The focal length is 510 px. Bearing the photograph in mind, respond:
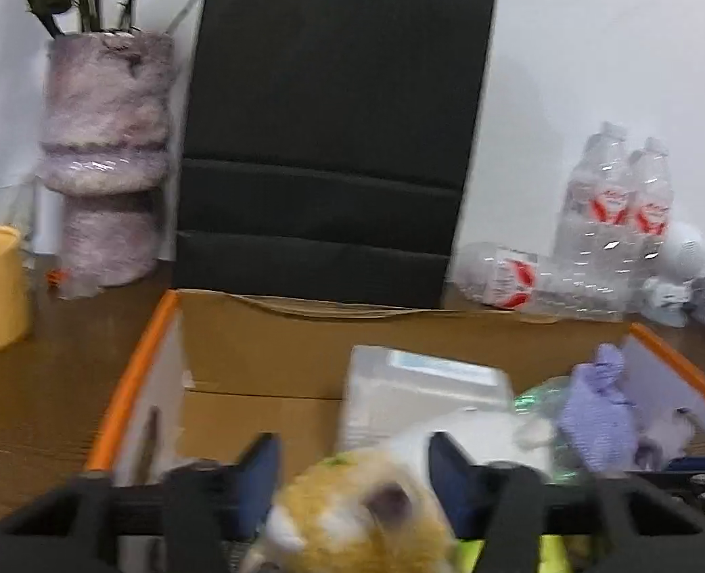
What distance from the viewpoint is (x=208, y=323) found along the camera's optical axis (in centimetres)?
29.9

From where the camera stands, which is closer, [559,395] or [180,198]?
[559,395]

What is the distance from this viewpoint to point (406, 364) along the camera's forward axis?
25.3 cm

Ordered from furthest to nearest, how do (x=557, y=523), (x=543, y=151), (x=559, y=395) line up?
1. (x=543, y=151)
2. (x=559, y=395)
3. (x=557, y=523)

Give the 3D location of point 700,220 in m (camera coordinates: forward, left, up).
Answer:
(0.604, -0.503, 0.105)

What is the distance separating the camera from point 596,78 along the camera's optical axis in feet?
1.717

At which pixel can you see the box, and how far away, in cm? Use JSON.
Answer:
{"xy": [135, 381], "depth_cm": 19.8}

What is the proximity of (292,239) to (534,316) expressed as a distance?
0.219 m

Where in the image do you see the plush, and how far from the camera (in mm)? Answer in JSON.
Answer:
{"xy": [358, 523], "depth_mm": 159}

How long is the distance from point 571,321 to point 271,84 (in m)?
0.301

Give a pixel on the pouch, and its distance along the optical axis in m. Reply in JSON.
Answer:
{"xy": [599, 415], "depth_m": 0.243}

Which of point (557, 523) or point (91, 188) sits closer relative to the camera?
point (557, 523)

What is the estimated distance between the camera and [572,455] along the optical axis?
22.0cm

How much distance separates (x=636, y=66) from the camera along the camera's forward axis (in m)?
0.518

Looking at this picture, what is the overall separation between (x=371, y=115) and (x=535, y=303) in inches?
10.07

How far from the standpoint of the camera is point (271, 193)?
0.428m

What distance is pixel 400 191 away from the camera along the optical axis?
0.439 meters

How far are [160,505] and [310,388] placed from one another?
24.1 cm

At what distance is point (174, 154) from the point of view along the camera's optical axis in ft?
1.545

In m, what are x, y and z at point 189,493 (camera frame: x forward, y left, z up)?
(0.085, 0.031, -0.038)

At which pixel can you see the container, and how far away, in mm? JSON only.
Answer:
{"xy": [426, 387], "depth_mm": 243}
